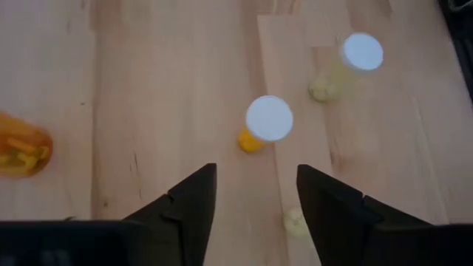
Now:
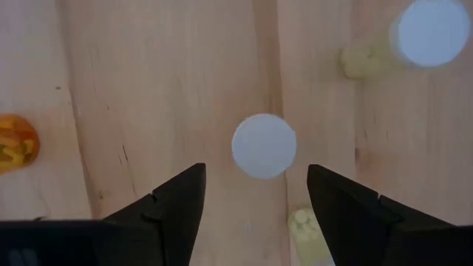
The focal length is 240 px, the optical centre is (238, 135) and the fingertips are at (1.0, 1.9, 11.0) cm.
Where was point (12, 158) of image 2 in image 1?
[24, 163]
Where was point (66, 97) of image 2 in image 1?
[88, 112]
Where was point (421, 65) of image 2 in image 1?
[363, 69]
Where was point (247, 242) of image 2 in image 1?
[248, 246]
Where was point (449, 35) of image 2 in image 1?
[373, 52]
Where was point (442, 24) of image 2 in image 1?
[368, 47]
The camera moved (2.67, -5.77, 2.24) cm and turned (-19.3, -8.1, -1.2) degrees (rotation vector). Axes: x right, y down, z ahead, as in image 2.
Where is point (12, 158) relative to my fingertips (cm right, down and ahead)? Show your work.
Same point in image 1: (24, 163)
Lens distortion: small
Without the rotation = (24, 163) rotated by (19.3, 8.1, 1.2) degrees = (75, 79)
Shift in y = 79 - 158 = -79 px
Pixels from centre = 79 - 135 = -56 px
Depth = (focal length * move down - pixels from centre * move ahead) / shift = (240 * (-5.77) - (-56) * 2.24) / (-79) = (-1384.8 - (-125.44)) / (-79) = -1259.36 / (-79) = 15.9 cm
Right of the camera: about -15.2 cm
Down from the camera: about 1.6 cm
Offset = (right, down, depth) - fingertips = (-15.2, 1.6, 15.9) - (1.0, 1.9, 11.0) = (-16.2, -0.3, 4.9) cm
Between the fingers? no
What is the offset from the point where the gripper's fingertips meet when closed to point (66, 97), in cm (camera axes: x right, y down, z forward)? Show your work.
Same point in image 1: (88, 112)
Lens distortion: small
Without the rotation = (88, 112) rotated by (19.3, 8.1, 1.2) degrees = (122, 27)
Shift in y = 27 - 97 = -70 px
Pixels from centre = 27 - 135 = -108 px
Depth = (focal length * move down - pixels from centre * move ahead) / shift = (240 * (-5.77) - (-108) * 2.24) / (-70) = (-1384.8 - (-241.92)) / (-70) = -1142.88 / (-70) = 16.3 cm
Right of the camera = (x - centre x) * depth / focal length = (66 - 238) * 16.3 / 240 = -11.7 cm
Down from the camera = (y - centre y) * depth / focal length = (97 - 135) * 16.3 / 240 = -2.6 cm
Offset = (right, down, depth) - fingertips = (-11.7, -2.6, 16.3) - (1.0, 1.9, 11.0) = (-12.7, -4.5, 5.3) cm
Between the fingers? no
